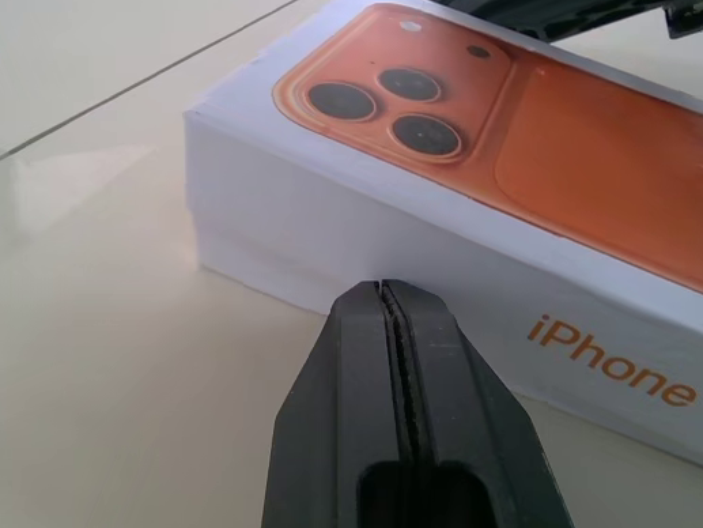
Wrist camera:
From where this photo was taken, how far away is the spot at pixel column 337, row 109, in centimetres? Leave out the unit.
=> 10.3
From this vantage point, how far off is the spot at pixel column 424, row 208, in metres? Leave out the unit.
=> 0.088
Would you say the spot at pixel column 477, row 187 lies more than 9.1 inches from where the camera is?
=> No.
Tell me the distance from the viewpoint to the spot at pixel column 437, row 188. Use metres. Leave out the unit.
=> 0.092
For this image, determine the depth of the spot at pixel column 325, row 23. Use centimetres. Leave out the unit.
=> 13.0
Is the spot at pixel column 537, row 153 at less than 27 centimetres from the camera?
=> Yes.
